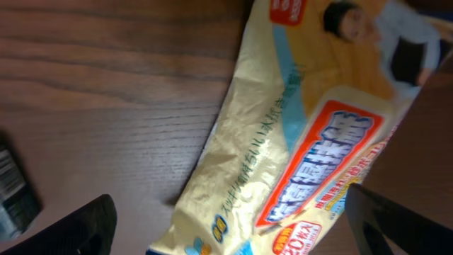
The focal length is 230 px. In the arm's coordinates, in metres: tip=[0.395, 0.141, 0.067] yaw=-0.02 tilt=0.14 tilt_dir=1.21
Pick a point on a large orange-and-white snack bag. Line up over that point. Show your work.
Large orange-and-white snack bag: at (340, 59)
Going straight down, the gripper lands at: (221, 167)
Gap right in the image ≈ 0.051 m
Gap up in the image ≈ 0.061 m
Image right, in the arm's axes = (cos(yaw), sin(yaw)) = (cos(-0.02), sin(-0.02)) = (1.000, -0.020)
Image up, in the arm's axes = (-sin(yaw), cos(yaw)) = (0.020, 1.000)
Move = gap right × image right + gap up × image up = 0.051 × (1.000, -0.020) + 0.061 × (0.020, 1.000) = (0.052, 0.060) m
Goal = tip + move = (0.395, 0.141) + (0.052, 0.060) = (0.447, 0.201) m
Length of the move = √(0.052² + 0.060²) = 0.079 m
Lined up already (within 0.02 m)? 0.079 ≥ 0.02, so no
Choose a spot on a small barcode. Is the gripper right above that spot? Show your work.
Small barcode: at (11, 179)
Going straight down, the gripper lands at: (221, 167)
Gap right in the image ≈ -0.149 m
Gap up in the image ≈ -0.023 m
Image right, in the arm's axes = (cos(yaw), sin(yaw)) = (cos(-0.02), sin(-0.02)) = (1.000, -0.020)
Image up, in the arm's axes = (-sin(yaw), cos(yaw)) = (0.020, 1.000)
Move = gap right × image right + gap up × image up = -0.149 × (1.000, -0.020) + (-0.023) × (0.020, 1.000) = (-0.149, -0.020) m
Goal = tip + move = (0.395, 0.141) + (-0.149, -0.020) = (0.246, 0.121) m
Length of the move = √((-0.149)² + (-0.020)²) = 0.150 m
Lined up (within 0.02 m)? 0.150 ≥ 0.02, so no
